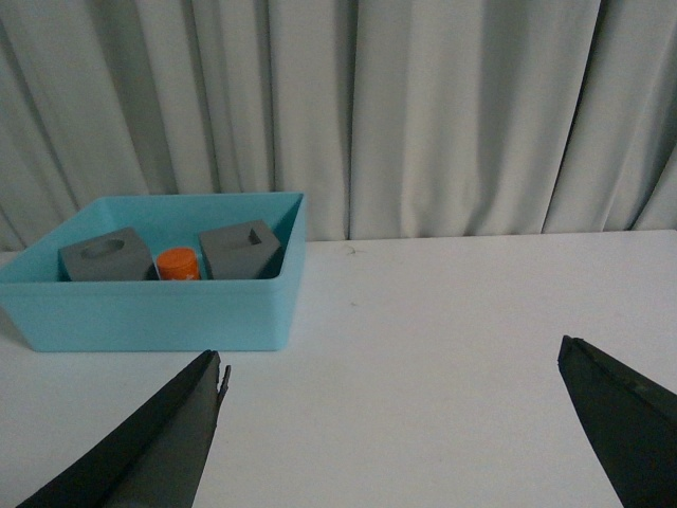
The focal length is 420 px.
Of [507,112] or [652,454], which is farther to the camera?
[507,112]

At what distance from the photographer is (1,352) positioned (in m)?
0.50

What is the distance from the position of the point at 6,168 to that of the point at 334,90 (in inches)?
20.10

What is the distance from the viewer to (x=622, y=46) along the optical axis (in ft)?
1.74

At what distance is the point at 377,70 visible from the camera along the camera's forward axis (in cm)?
55.2

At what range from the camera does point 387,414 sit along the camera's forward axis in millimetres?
406

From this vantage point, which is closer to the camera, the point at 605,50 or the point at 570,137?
the point at 605,50

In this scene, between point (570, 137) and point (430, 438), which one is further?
point (570, 137)

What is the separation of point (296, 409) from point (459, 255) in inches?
14.51

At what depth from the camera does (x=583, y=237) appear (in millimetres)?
697

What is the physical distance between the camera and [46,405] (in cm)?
42.5

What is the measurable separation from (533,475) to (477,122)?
1.538ft

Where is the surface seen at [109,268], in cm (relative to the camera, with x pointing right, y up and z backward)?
(-27.5, -1.1, -50.1)

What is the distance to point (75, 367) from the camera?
0.47 meters

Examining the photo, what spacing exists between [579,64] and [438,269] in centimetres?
32.6

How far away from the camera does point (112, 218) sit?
0.64m

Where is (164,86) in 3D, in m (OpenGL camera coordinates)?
(-0.232, 0.229, -0.554)

